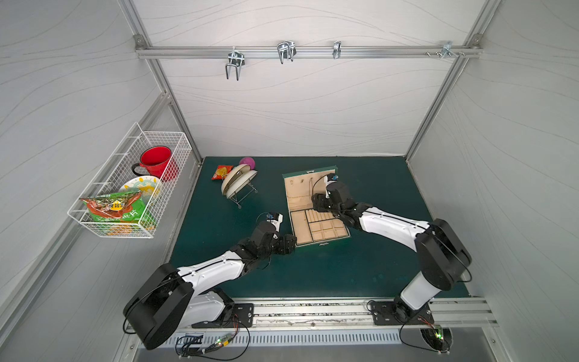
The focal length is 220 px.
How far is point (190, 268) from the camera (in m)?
0.491
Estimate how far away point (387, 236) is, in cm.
58.2
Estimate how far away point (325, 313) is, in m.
0.769
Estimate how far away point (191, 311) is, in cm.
50.9
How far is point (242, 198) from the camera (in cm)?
103.2
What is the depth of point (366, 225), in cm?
63.1
